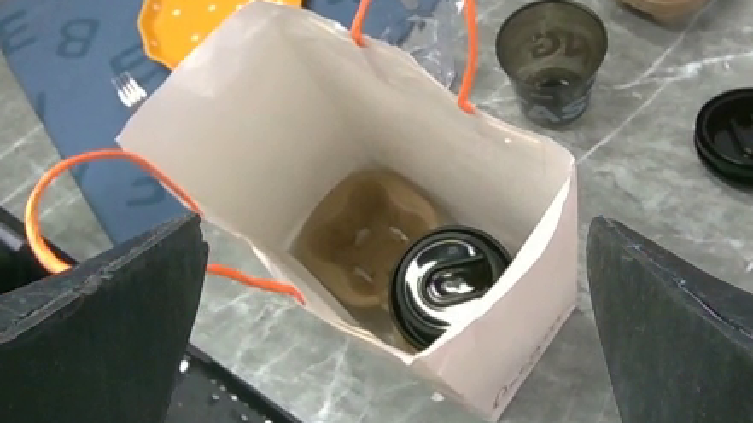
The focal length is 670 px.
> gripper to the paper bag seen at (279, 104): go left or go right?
left
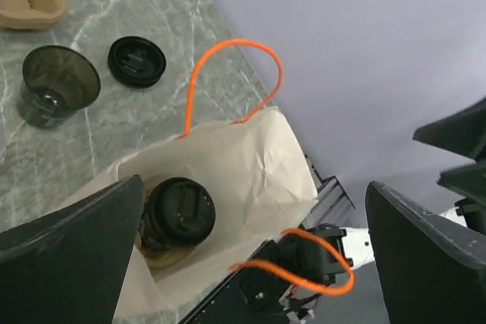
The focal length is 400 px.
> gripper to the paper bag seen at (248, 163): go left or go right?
left
